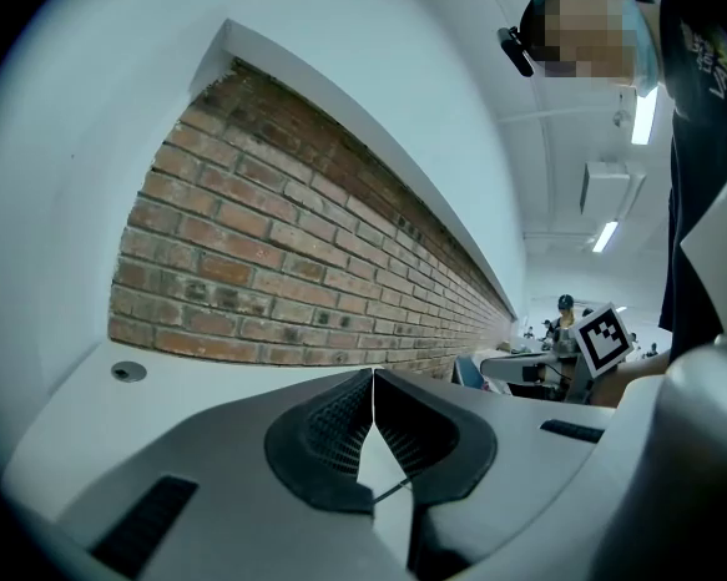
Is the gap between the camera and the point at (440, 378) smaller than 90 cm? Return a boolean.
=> False
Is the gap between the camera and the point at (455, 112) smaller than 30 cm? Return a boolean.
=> False
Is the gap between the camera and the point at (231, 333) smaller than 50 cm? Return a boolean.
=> True
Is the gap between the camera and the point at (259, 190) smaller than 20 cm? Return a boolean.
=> False
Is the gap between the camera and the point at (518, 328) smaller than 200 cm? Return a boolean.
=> False
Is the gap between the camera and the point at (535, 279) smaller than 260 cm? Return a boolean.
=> False
